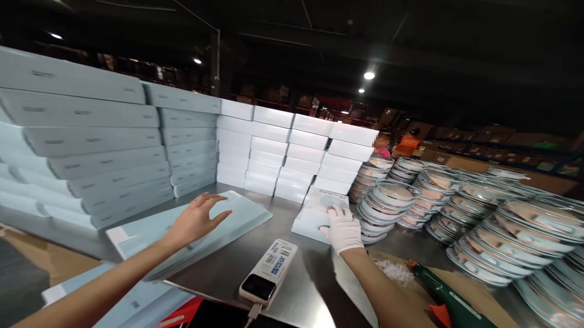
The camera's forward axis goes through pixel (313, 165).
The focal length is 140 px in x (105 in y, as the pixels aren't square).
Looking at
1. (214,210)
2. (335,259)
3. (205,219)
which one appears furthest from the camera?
(214,210)

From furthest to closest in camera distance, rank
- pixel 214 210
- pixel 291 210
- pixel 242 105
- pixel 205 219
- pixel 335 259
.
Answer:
pixel 291 210 > pixel 242 105 > pixel 214 210 > pixel 335 259 > pixel 205 219

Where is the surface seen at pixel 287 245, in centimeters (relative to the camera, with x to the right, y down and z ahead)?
(-7.1, 28.9, 39.3)

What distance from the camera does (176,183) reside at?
20.15 inches

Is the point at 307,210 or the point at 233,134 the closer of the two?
the point at 307,210

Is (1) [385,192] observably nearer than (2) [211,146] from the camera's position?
Yes

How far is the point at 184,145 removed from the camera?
476 mm

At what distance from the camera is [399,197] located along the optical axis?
428mm

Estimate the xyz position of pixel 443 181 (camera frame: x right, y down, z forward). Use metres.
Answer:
(0.478, 0.079, 0.533)

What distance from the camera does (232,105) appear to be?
1.651ft

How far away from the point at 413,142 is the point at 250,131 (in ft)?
13.091

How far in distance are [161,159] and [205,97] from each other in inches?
10.97

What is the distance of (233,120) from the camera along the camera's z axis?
0.540m

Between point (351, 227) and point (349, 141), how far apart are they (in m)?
0.323

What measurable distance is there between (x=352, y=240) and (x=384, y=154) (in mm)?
1390

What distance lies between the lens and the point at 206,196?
0.351 metres

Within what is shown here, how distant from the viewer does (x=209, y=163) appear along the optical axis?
0.613 m

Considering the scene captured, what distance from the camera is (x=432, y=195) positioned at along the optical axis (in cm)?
54.6

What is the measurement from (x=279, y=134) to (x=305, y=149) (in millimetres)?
118

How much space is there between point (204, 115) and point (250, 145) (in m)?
0.183

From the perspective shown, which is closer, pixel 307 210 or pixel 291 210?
pixel 307 210

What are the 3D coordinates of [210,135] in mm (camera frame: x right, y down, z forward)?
(-403, -154, 569)

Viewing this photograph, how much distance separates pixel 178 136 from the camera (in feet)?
1.468
